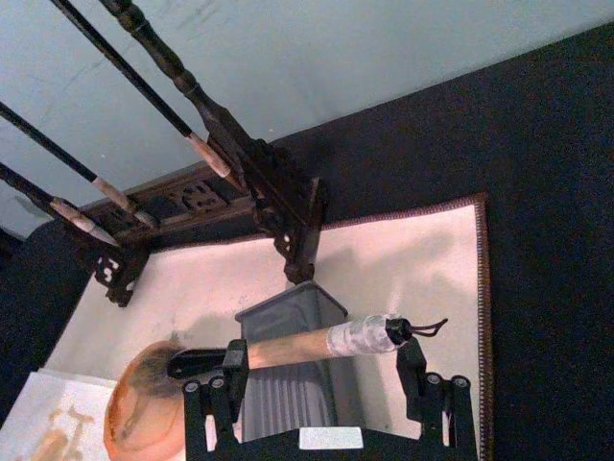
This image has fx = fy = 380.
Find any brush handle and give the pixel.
x=288, y=350

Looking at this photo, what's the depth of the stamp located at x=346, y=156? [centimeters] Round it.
I can't see the stamp here.

